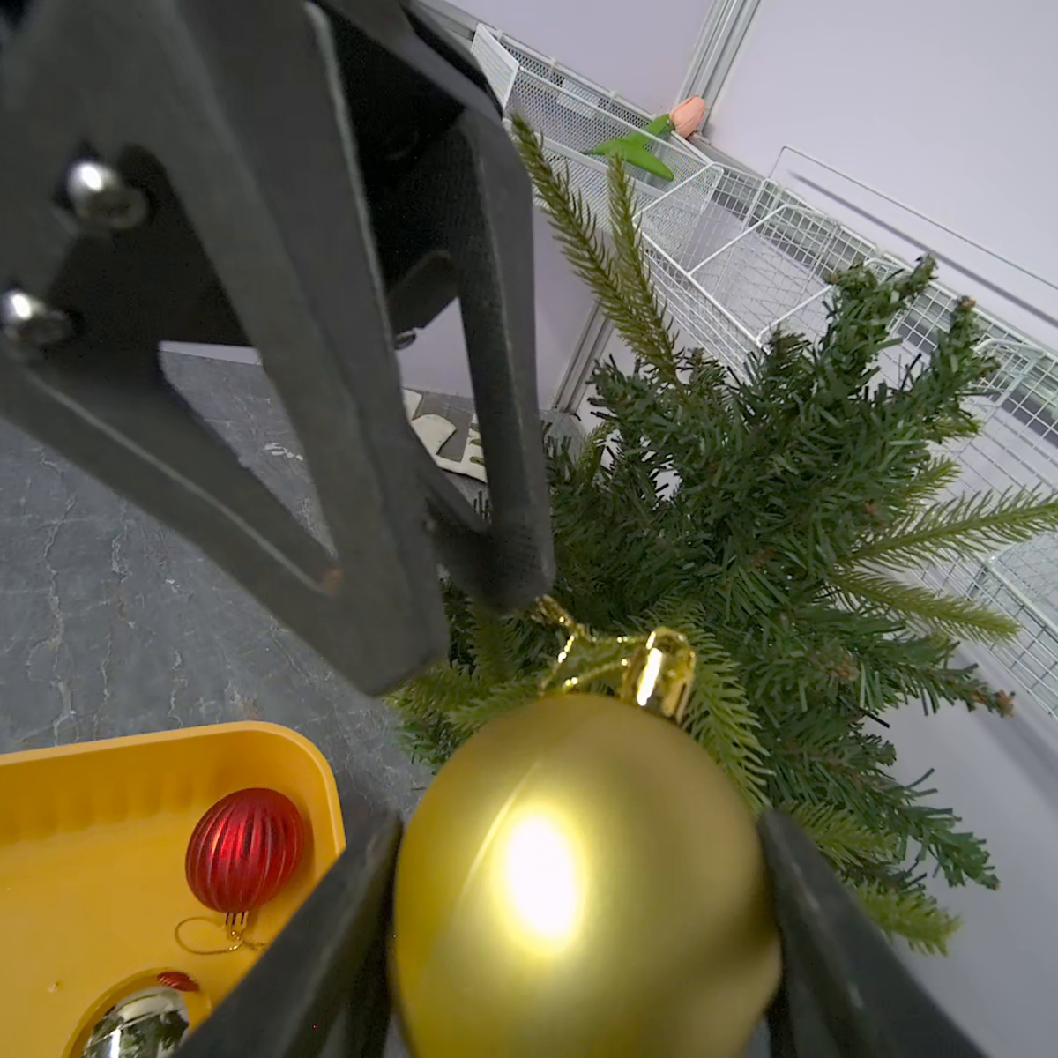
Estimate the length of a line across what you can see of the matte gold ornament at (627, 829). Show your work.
Physical size: about 4.6 cm
Edge pixels: (408, 829), (754, 829)
Size in pixels = 754 - 408 = 346 px
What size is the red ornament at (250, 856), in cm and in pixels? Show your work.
Physical size: about 5.6 cm
Edge pixels: (209, 808), (280, 891)
Size in pixels = sqrt((280 - 209)^2 + (891 - 808)^2) = 109 px
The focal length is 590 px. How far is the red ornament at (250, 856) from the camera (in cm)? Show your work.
Depth = focal length * physical size / size in pixels = 590 * 5.6 / 109 = 30.3 cm
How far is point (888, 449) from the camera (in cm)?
20.5
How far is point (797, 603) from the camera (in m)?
0.231
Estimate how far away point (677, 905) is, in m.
0.069
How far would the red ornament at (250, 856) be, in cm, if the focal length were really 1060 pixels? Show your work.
Depth = focal length * physical size / size in pixels = 1060 * 5.6 / 109 = 54.5 cm
